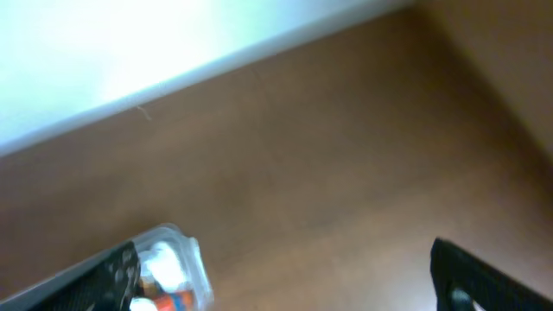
[request] Tell me the distance from the viewpoint to pixel x=489, y=201. (in cm) Answer in a sentence.
[reply] The camera is 47.5 centimetres from pixel x=489, y=201.
[request] Tell me the distance from the viewpoint to pixel x=270, y=177. (in cm) Answer in a sentence.
[reply] The camera is 51.1 centimetres from pixel x=270, y=177.
[request] Tell me the distance from the viewpoint to pixel x=139, y=136. (in cm) Answer in a sentence.
[reply] The camera is 55.1 centimetres from pixel x=139, y=136.
[request] Tell me the distance from the viewpoint to pixel x=115, y=103. (in cm) Answer in a sentence.
[reply] The camera is 57.3 centimetres from pixel x=115, y=103.
